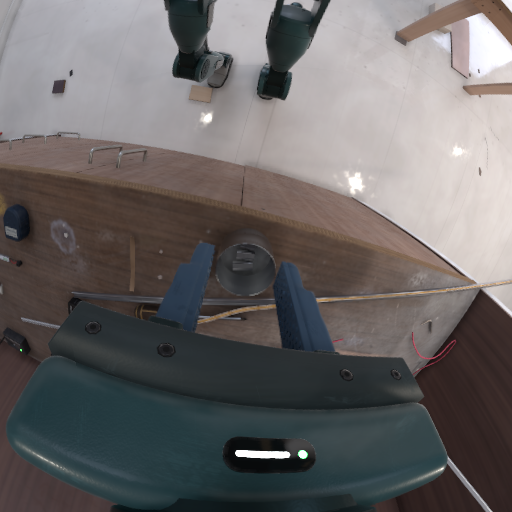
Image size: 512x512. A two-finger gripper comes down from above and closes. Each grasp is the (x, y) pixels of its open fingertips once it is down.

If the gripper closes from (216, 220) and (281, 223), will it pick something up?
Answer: No

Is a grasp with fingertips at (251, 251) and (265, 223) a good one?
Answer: Yes

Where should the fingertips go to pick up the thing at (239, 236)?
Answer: [[215, 239], [277, 241]]

